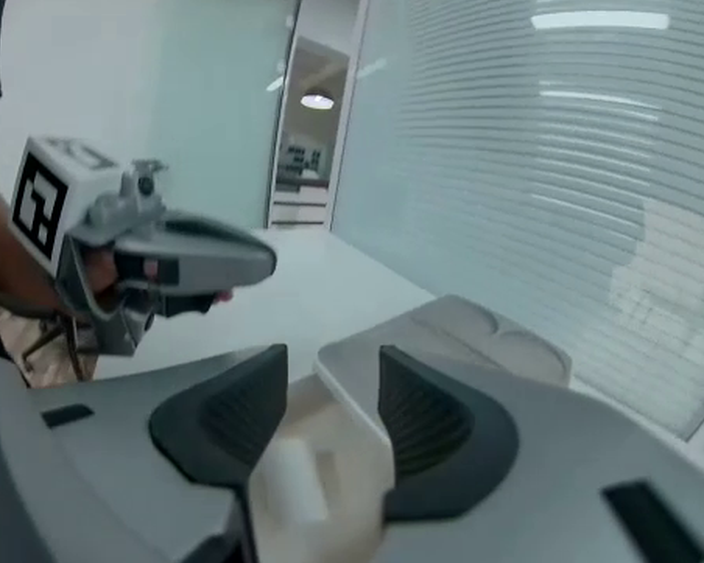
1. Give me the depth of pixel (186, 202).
111.9 centimeters
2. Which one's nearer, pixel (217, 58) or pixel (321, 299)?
Pixel (321, 299)
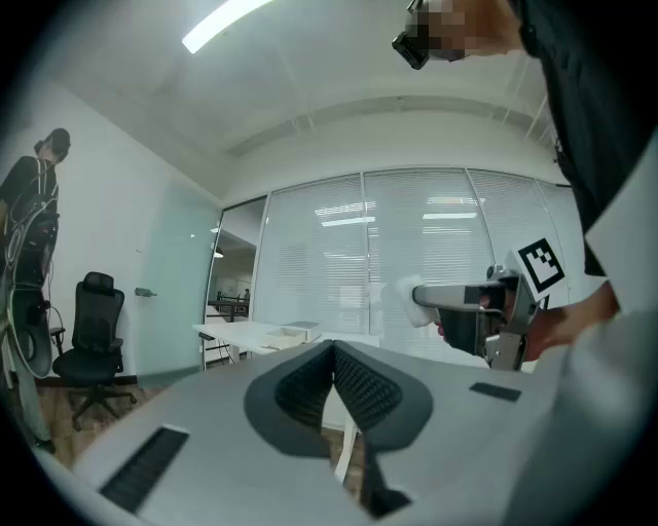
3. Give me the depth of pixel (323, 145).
154.9 centimeters
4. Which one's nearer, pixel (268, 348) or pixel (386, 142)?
Pixel (268, 348)
